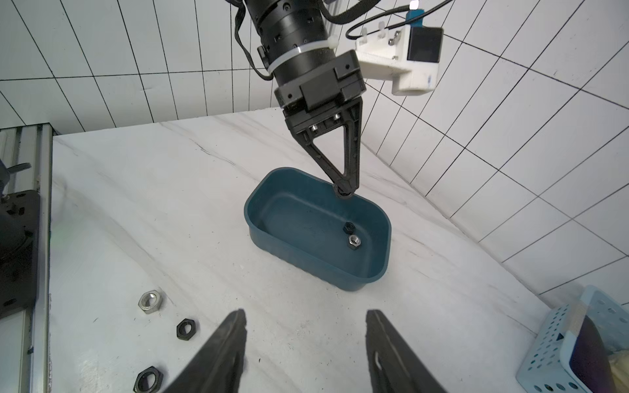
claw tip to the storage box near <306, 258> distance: 244 mm
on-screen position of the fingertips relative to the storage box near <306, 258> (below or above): below
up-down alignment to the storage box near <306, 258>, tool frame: 141 mm down
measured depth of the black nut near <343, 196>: 232 mm
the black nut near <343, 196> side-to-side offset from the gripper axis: 37 mm right
